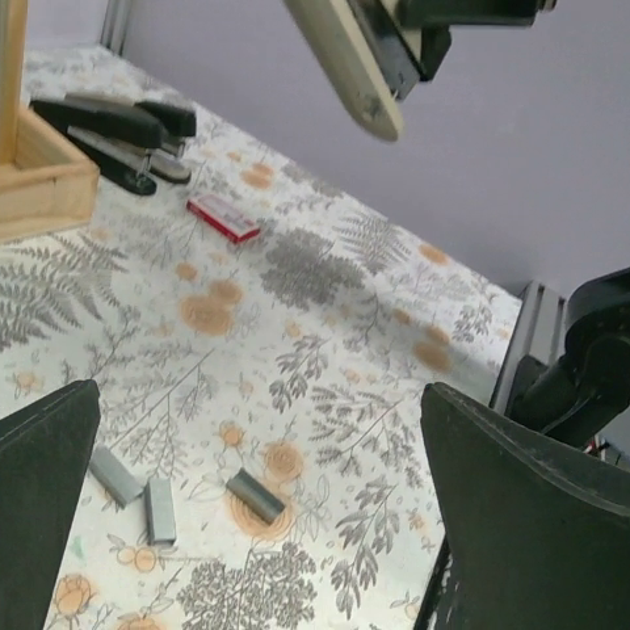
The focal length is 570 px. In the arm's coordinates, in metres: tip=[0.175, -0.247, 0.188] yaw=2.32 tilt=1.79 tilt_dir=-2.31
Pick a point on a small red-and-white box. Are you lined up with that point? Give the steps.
Small red-and-white box: at (206, 206)
Going straight down, the gripper lands: below the image
Gap right in the image ~ -0.009 m
Gap up in the image ~ 0.418 m
Image right, in the arm's axes = (cos(yaw), sin(yaw)) = (cos(2.32), sin(2.32)) = (-0.681, 0.732)
Image up, in the arm's axes = (-sin(yaw), cos(yaw)) = (-0.732, -0.681)
Move = gap right * image right + gap up * image up = -0.009 * (-0.681, 0.732) + 0.418 * (-0.732, -0.681) = (-0.300, -0.291) m
Goal = tip + move = (0.175, -0.247) + (-0.300, -0.291) = (-0.125, -0.538) m
Distance to move = sqrt((-0.300)**2 + (-0.291)**2) = 0.418 m
Lined up (within 0.02 m)? 0.418 >= 0.02, so no
